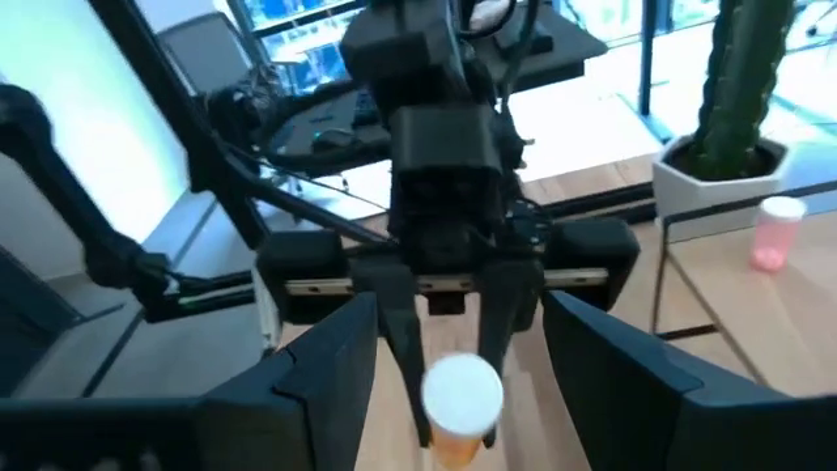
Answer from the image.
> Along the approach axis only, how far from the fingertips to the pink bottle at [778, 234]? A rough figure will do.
about 22 centimetres
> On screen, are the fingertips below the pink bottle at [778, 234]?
yes
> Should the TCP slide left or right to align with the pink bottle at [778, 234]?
right
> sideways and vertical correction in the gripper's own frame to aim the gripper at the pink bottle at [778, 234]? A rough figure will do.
27 centimetres to the right; 6 centimetres down
